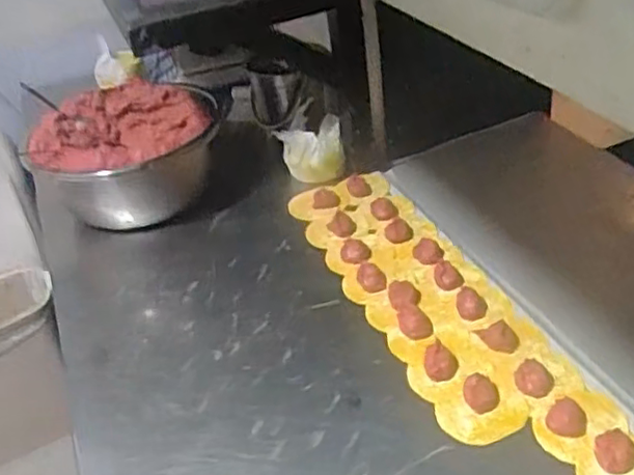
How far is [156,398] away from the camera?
739 mm

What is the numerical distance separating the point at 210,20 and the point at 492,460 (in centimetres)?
60.2

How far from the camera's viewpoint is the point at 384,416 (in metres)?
0.67

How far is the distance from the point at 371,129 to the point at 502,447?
0.52 m

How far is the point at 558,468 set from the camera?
0.60 metres

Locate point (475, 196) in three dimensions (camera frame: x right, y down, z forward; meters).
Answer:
(0.276, -0.071, 1.174)

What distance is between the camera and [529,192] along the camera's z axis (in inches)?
45.89

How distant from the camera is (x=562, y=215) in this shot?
3.769 feet

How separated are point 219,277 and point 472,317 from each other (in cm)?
34.0

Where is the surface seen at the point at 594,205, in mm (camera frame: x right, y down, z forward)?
(465, -53, 1126)

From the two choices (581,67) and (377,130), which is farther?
(377,130)

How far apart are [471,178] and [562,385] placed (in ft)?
1.82

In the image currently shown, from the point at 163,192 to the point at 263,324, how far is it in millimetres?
276

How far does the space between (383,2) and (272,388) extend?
507mm

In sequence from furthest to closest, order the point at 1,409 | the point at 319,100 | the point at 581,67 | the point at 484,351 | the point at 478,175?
1. the point at 1,409
2. the point at 478,175
3. the point at 319,100
4. the point at 484,351
5. the point at 581,67

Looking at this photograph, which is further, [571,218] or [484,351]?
[571,218]

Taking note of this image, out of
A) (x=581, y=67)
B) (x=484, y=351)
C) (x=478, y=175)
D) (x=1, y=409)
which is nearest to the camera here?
(x=581, y=67)

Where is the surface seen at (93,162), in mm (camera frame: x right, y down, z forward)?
(-285, -96, 882)

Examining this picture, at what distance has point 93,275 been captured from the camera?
103.6 cm

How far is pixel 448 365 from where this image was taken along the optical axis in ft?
2.29

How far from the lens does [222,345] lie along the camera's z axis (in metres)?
0.78

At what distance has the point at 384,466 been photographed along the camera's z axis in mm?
628

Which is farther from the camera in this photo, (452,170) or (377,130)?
(452,170)
